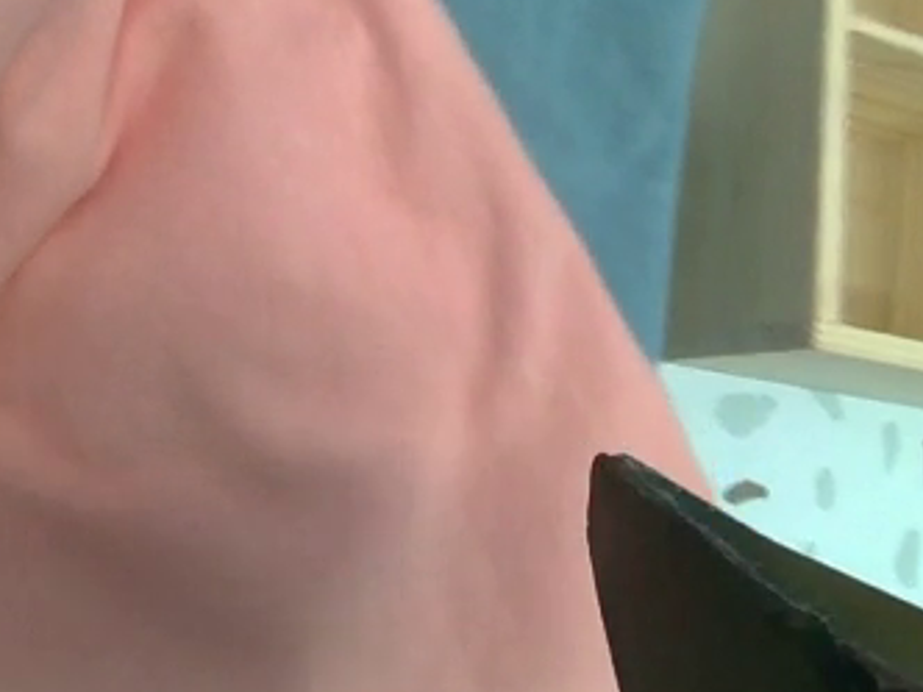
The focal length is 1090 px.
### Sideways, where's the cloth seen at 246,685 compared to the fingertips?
left: 0.6 centimeters

